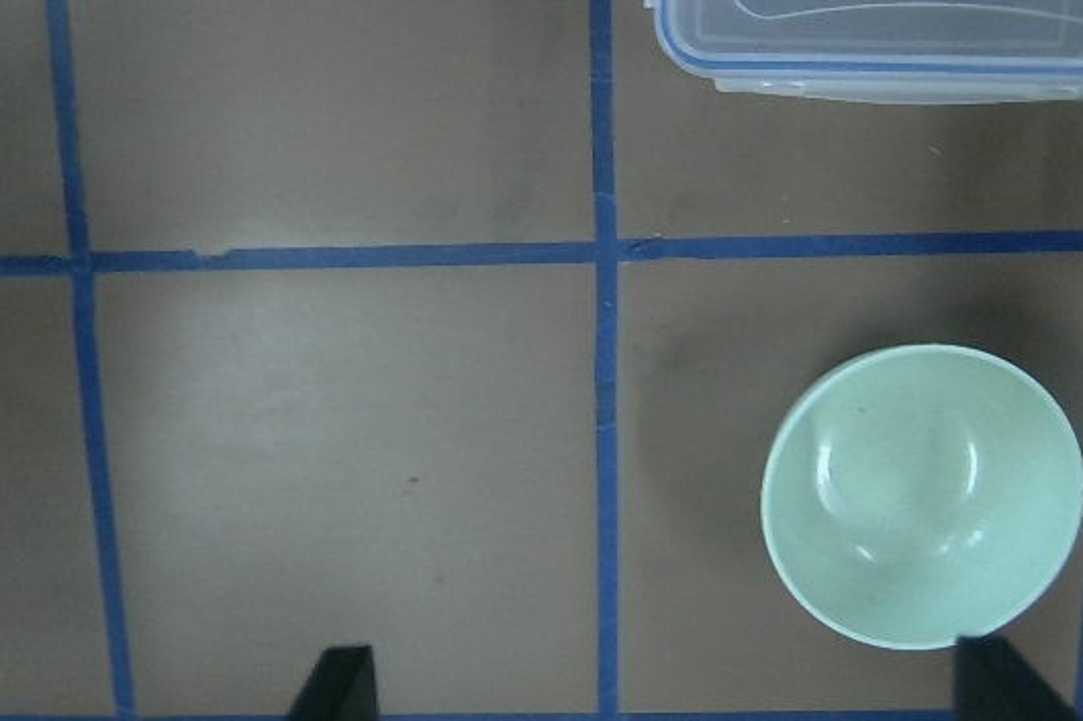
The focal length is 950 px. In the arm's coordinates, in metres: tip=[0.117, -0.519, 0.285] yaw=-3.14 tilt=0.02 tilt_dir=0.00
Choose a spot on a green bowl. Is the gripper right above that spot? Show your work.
Green bowl: at (922, 489)
Going straight down, the gripper lands at: (627, 375)
Error right in the picture ≈ 0.138 m
Error up in the picture ≈ -0.057 m
Picture right, in the arm's axes = (cos(yaw), sin(yaw)) = (cos(-3.14), sin(-3.14)) = (-1.000, -0.002)
Picture up, in the arm's axes = (-sin(yaw), cos(yaw)) = (0.002, -1.000)
Move = error right · picture right + error up · picture up = 0.138 · (-1.000, -0.002) + (-0.057) · (0.002, -1.000) = (-0.138, 0.057) m
Target = tip + move = (0.117, -0.519) + (-0.138, 0.057) = (-0.021, -0.462) m
Length of the move = √((-0.138)² + 0.057²) = 0.149 m
Lined up (within 0.02 m)? 0.149 ≥ 0.02, so no
